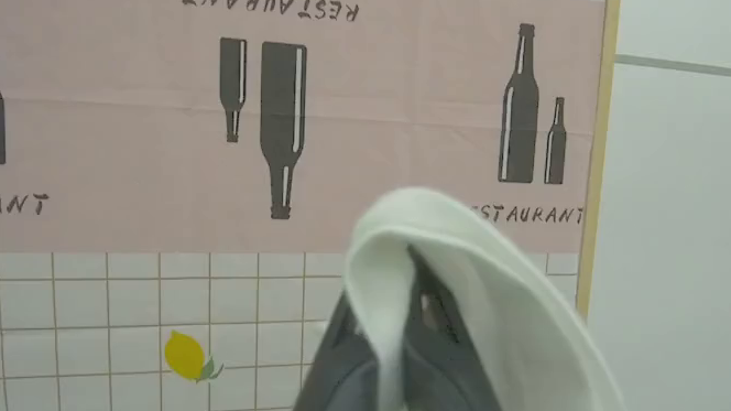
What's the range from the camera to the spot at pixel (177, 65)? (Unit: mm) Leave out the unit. 533
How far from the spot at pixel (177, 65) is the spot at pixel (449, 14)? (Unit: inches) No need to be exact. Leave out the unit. 12
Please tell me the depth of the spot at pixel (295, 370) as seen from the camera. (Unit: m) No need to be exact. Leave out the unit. 0.59
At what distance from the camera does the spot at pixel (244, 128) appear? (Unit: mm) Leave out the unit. 555
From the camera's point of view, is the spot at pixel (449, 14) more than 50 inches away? No
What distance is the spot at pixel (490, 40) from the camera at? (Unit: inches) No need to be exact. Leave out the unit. 24
